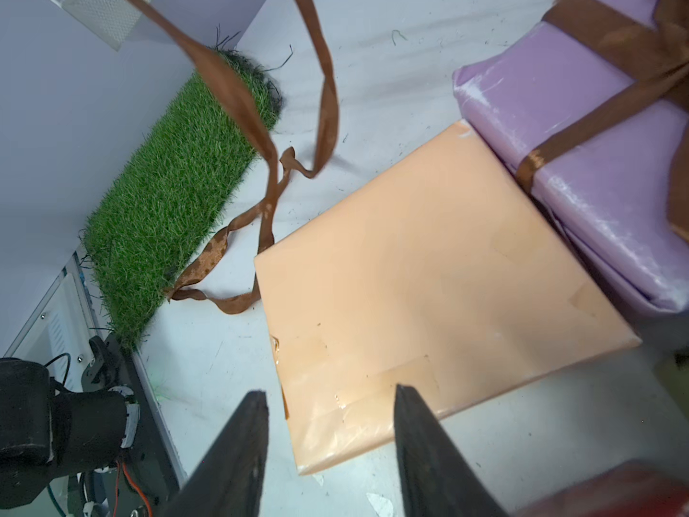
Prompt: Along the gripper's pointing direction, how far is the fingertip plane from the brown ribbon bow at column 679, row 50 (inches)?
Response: 3.2

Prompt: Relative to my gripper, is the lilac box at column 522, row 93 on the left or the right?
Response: right

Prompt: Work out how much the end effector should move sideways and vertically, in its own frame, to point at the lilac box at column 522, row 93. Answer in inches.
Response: right 3.7, then up 2.7

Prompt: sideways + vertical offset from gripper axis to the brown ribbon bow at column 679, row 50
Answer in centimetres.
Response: right 13.8, then up 8.8

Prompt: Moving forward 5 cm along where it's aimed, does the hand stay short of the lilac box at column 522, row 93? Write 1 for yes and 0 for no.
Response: 1

